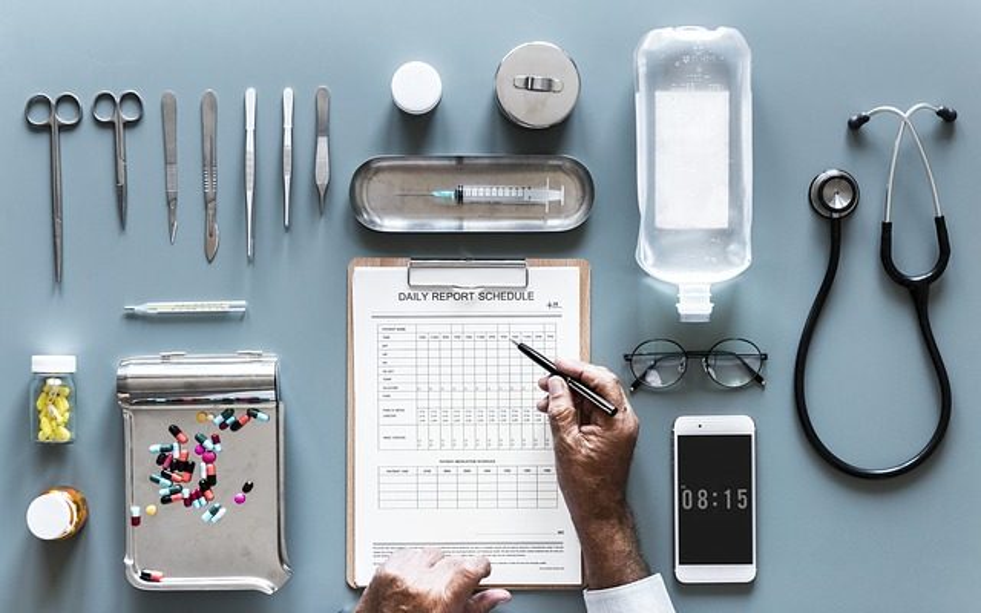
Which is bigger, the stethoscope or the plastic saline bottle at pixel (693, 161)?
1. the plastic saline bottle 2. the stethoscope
2. the stethoscope
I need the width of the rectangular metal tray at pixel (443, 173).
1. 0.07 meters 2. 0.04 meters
1. 0.07 meters
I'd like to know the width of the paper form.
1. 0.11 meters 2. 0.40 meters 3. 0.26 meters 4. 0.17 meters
4. 0.17 meters
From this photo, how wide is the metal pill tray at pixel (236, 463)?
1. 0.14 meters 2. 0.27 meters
1. 0.14 meters
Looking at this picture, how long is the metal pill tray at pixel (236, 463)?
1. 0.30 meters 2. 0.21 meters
2. 0.21 meters
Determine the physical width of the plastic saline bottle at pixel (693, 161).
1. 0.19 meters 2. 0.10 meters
2. 0.10 meters
